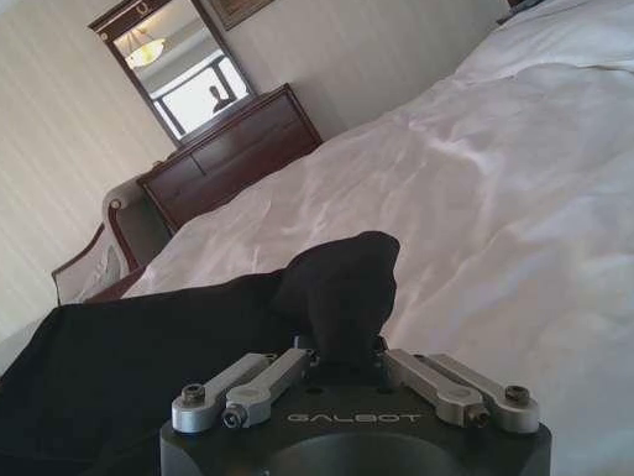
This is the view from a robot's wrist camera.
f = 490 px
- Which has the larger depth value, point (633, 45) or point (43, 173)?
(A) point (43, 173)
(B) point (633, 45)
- (A) point (43, 173)
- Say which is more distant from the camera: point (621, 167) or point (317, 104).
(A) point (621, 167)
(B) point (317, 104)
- (B) point (317, 104)
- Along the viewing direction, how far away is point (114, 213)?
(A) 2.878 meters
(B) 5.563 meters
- (A) 2.878 meters
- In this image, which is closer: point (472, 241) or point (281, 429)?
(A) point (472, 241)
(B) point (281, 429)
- (B) point (281, 429)
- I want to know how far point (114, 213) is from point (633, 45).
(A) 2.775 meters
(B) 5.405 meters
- (A) 2.775 meters
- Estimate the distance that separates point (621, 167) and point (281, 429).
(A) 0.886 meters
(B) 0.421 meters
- (B) 0.421 meters
